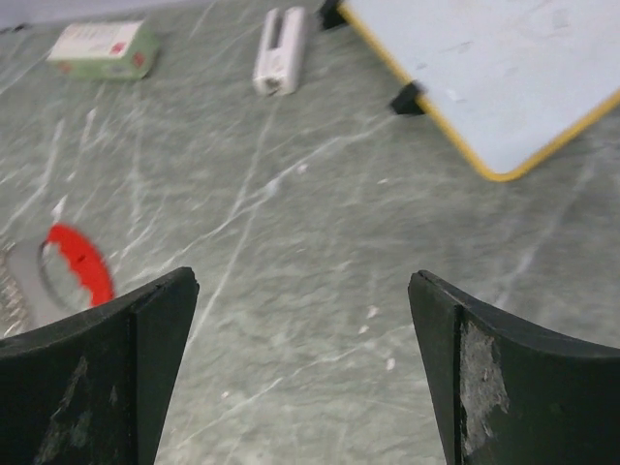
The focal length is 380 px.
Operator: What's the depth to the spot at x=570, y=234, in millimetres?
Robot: Relative to the camera, the spot at x=570, y=234 sits at a depth of 290mm.
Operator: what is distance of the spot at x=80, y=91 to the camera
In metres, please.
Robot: In camera coordinates, the spot at x=80, y=91 has a depth of 0.460m.
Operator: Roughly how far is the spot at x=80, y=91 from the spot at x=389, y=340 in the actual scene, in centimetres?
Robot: The spot at x=80, y=91 and the spot at x=389, y=340 sit about 46.0cm from each other.
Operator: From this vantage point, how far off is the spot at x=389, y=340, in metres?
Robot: Seen from the camera, the spot at x=389, y=340 lies at a depth of 0.286m.
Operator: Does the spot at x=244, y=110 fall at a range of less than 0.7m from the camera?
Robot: yes
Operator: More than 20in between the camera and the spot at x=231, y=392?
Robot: no
